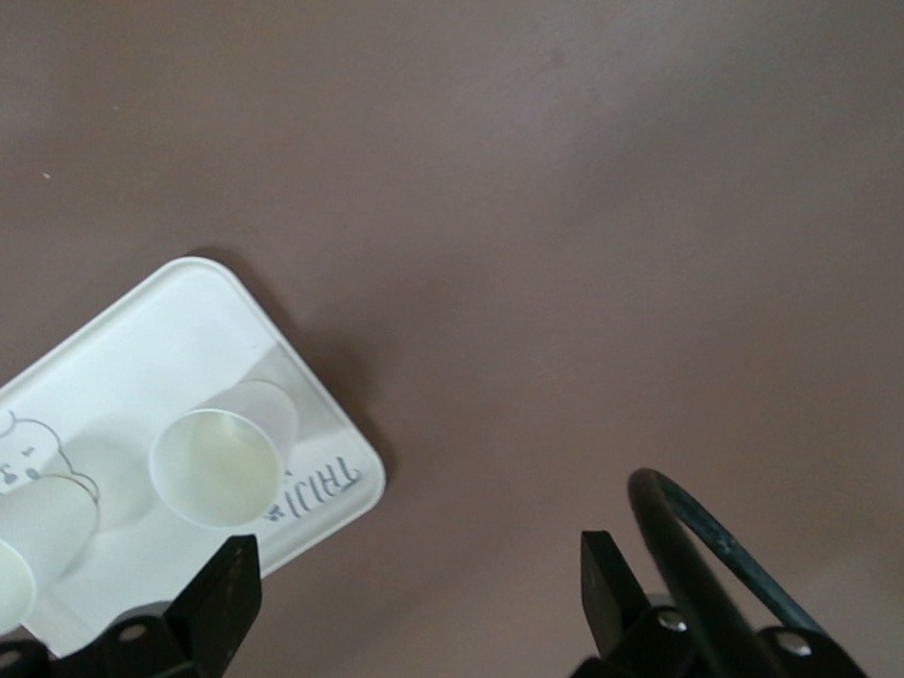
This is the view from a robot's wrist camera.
Tell me if the tray located at (185, 318) is further right than the fingers. Answer yes or no.
No

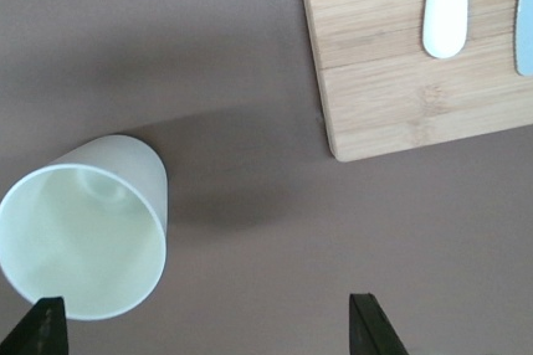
Tell me if the cup located at (81, 243) is further right than the fingers. Answer yes or no.
No

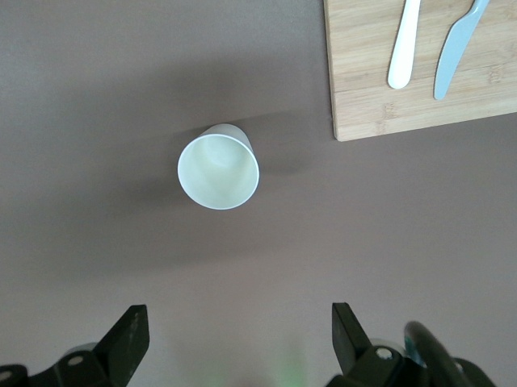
Tell me if the white knife located at (402, 44) is further right than the fingers. Answer yes or no.
Yes

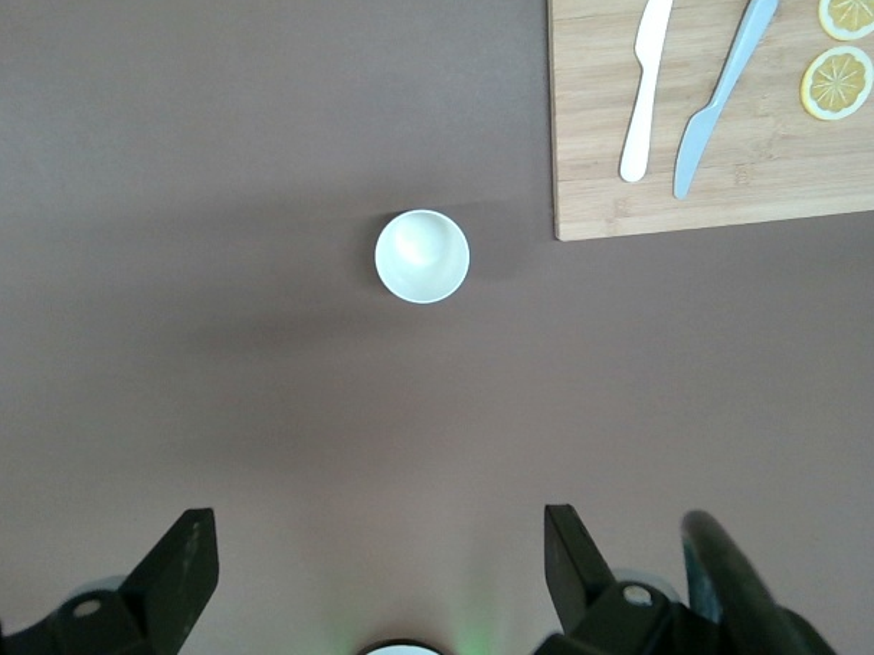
Tell me if the bamboo cutting board located at (586, 180) is further right than the fingers. Answer yes or no.
Yes

